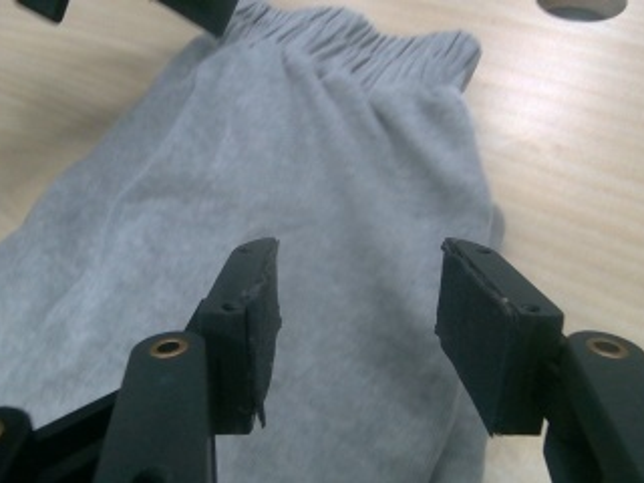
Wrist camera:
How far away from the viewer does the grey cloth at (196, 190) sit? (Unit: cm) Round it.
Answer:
It's about 20 cm away.
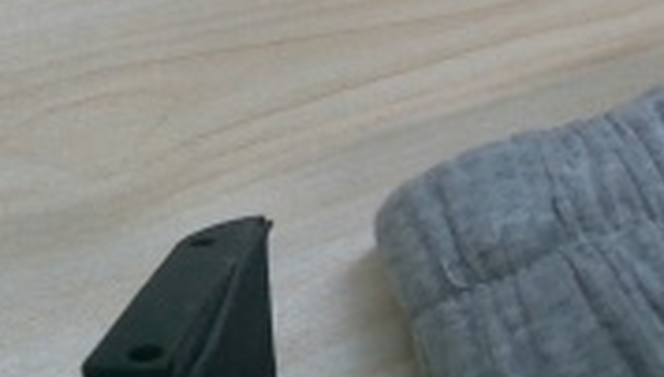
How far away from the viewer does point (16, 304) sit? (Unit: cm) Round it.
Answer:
It's about 14 cm away.
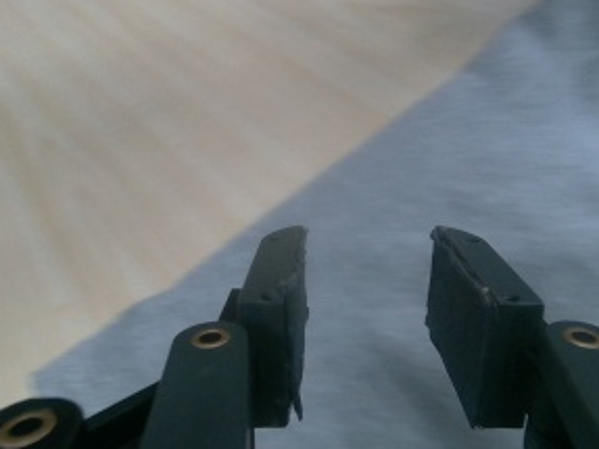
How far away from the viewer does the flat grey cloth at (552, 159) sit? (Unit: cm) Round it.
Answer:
It's about 18 cm away.
